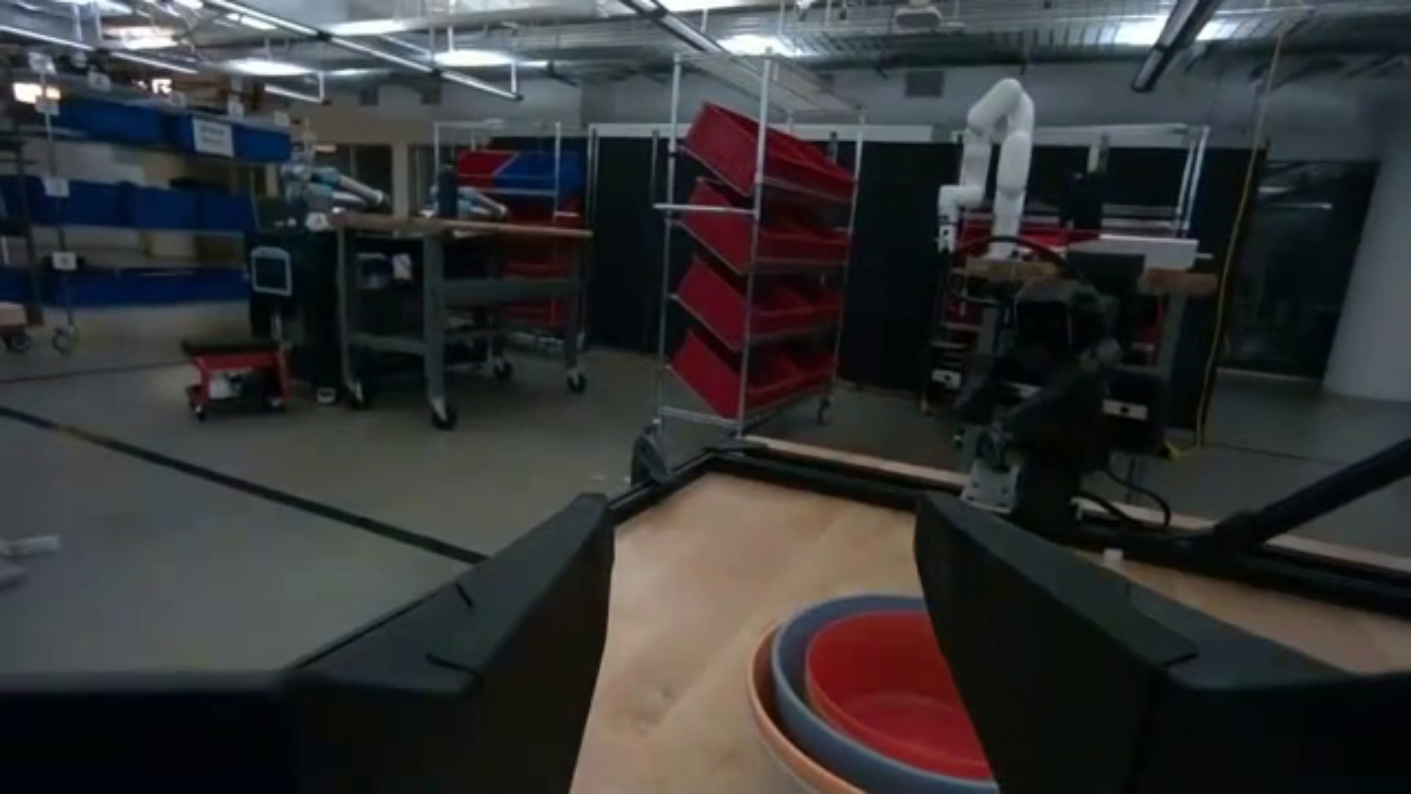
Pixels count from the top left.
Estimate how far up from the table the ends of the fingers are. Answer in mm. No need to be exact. 229
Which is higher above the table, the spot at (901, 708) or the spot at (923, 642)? spot at (923, 642)
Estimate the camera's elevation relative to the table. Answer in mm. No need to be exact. 272
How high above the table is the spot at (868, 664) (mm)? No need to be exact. 61
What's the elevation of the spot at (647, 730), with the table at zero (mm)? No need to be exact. 0
